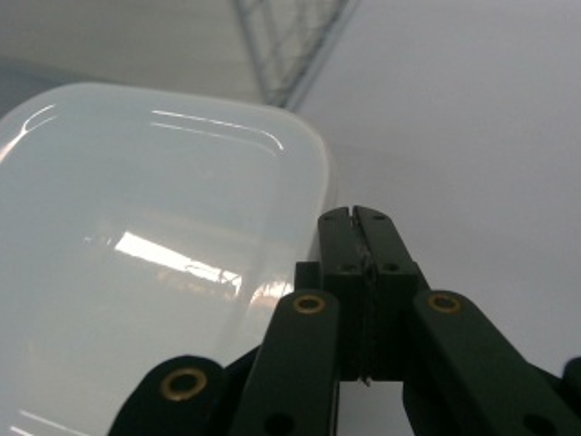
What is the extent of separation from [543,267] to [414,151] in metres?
0.075

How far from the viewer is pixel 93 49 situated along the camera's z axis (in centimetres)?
24.5

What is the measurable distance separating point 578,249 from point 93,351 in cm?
20.1

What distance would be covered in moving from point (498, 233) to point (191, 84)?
168 mm

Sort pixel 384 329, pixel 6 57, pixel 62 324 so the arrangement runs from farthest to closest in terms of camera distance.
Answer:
pixel 6 57 → pixel 62 324 → pixel 384 329

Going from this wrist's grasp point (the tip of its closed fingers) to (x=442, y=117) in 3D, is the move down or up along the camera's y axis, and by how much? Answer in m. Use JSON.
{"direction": "up", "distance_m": 0.057}

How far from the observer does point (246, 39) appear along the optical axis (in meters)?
0.225

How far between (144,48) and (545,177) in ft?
0.741

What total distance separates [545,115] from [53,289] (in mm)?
244

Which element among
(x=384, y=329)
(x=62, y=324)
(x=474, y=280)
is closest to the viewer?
(x=384, y=329)

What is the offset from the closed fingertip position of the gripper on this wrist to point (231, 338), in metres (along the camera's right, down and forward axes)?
(-0.039, 0.041, 0.045)

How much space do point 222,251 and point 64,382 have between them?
0.078 metres

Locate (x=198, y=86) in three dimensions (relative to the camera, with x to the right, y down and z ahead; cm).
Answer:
(-4.8, -7.0, 21.2)

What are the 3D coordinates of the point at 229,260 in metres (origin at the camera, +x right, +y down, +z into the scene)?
(-0.026, 0.019, 0.174)

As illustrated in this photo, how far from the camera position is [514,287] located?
14.7cm

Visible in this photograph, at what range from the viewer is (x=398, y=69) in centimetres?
21.4

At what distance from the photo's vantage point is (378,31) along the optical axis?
232mm

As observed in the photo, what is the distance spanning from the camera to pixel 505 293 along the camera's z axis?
14.6 cm

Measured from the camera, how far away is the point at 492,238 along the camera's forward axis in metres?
0.158

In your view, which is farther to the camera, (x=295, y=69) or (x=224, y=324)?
(x=295, y=69)

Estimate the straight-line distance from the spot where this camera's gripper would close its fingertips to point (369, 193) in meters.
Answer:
0.072

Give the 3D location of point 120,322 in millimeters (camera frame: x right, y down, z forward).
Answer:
(-71, 44, 171)

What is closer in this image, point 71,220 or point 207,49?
point 71,220

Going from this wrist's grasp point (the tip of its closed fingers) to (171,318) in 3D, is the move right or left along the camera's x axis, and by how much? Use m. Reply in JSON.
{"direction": "left", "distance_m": 0.066}

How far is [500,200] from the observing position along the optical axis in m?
0.166

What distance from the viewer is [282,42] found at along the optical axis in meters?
0.218

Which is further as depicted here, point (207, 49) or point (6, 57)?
point (6, 57)
